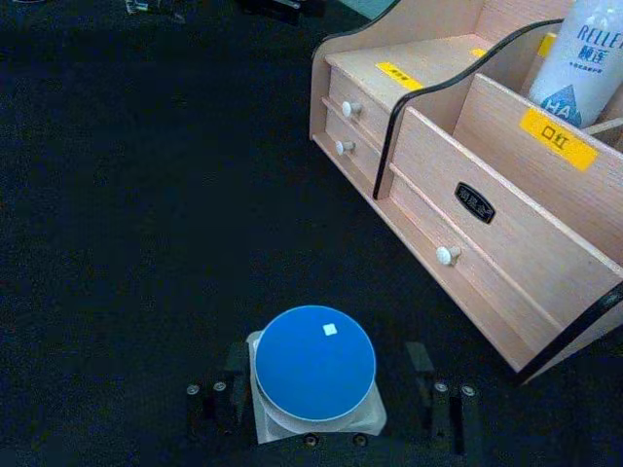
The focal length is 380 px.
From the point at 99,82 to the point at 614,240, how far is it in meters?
0.506

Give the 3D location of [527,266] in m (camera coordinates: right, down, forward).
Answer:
(0.117, 0.017, 0.205)

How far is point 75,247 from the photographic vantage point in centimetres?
27.4

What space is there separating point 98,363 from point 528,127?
0.972ft

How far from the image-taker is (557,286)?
192 mm

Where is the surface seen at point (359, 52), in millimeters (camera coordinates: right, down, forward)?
(44, -158, 332)

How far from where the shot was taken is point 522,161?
25.2cm

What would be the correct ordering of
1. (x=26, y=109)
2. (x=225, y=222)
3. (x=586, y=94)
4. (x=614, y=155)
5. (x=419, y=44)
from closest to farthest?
(x=614, y=155), (x=586, y=94), (x=225, y=222), (x=419, y=44), (x=26, y=109)

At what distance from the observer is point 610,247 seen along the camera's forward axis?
0.218m

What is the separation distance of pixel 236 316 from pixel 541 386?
7.37 inches

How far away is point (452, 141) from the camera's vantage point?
230mm

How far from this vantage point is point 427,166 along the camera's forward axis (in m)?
0.254

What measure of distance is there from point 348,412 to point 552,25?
293 mm

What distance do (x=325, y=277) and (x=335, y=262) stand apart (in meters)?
0.016

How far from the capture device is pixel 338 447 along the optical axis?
10.0 centimetres

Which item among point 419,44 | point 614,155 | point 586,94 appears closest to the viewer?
point 614,155

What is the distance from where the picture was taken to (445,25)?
36.1cm

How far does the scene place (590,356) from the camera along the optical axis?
0.237m

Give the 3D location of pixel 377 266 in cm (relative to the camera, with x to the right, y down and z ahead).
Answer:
(4.9, 2.3, 27.7)

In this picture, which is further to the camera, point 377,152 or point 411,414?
point 377,152

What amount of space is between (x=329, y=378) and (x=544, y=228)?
0.422ft

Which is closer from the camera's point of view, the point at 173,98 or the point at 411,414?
the point at 411,414

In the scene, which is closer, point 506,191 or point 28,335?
point 506,191
